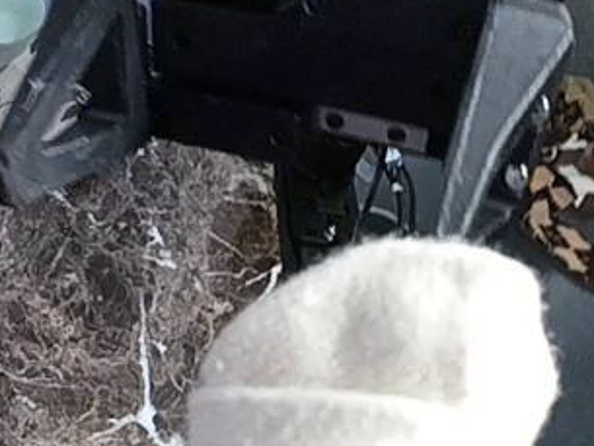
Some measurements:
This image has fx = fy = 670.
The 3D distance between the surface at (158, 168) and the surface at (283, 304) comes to 54.2 centimeters.
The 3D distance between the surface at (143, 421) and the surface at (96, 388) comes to 4.0 centimeters.
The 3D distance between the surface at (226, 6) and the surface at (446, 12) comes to 6.7 centimeters.
